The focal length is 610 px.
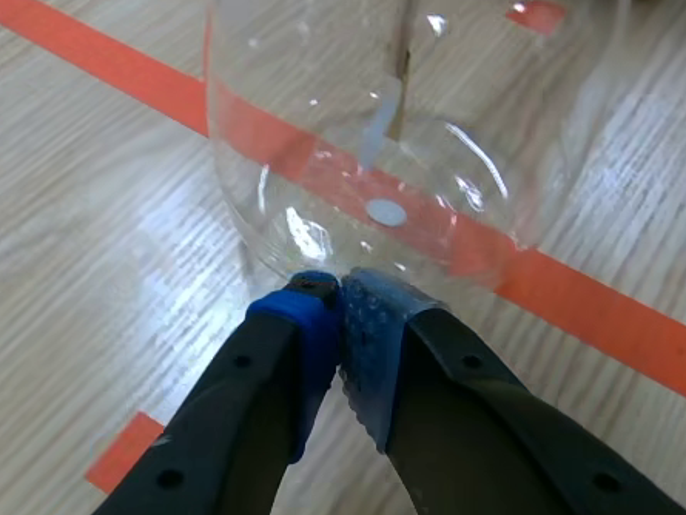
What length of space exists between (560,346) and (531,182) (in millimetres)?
56

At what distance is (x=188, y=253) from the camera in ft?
0.575

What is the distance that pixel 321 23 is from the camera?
0.236m

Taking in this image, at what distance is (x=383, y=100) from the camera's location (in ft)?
0.694

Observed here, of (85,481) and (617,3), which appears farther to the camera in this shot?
(617,3)

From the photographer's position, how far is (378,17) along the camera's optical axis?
239mm

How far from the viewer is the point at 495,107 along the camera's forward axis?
0.212 metres

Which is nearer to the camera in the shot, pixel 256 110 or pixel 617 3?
pixel 256 110

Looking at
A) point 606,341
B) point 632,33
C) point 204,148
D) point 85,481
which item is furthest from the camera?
point 632,33

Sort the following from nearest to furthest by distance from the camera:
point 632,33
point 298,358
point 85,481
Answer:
1. point 298,358
2. point 85,481
3. point 632,33

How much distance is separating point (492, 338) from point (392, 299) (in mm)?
63

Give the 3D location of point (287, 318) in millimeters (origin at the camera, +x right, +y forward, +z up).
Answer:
(-10, 103, -10)

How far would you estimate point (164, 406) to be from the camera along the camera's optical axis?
14.9 centimetres

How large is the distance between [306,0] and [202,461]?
0.715 ft

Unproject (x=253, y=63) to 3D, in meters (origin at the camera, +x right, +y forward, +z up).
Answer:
(-0.033, 0.222, 0.071)

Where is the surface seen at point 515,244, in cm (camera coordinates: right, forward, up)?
(4.9, 17.9, 0.4)

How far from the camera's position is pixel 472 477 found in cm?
8.5

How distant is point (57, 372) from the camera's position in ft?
0.501

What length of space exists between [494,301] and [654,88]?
0.109 m

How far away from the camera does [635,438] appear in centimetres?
14.7

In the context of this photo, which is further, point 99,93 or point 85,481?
point 99,93

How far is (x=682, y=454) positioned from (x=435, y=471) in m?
0.083

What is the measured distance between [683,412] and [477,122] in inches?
4.19
